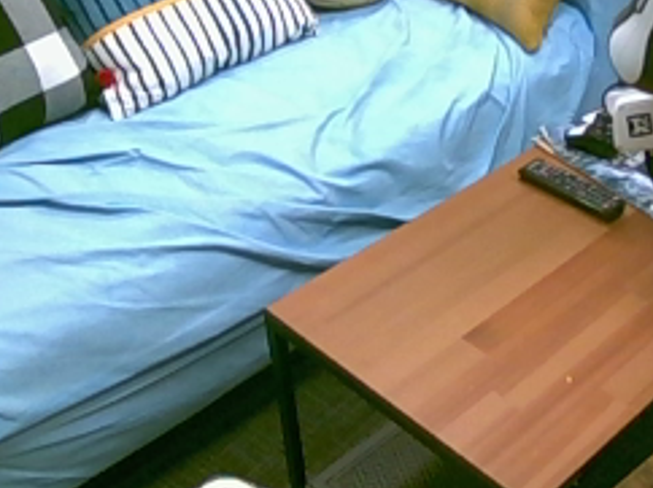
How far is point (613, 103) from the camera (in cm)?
134.6
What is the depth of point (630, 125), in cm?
135.0
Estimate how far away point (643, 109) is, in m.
1.34
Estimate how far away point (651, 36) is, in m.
1.13
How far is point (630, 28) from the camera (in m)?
1.15
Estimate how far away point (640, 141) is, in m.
1.36
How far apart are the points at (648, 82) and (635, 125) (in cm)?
19.0
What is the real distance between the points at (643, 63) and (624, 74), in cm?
3.5
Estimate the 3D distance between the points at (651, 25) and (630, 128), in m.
0.25
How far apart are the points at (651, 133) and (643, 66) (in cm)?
21.3
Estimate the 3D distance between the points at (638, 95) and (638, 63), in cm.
18.0
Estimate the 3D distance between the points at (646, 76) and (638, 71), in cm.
1.1
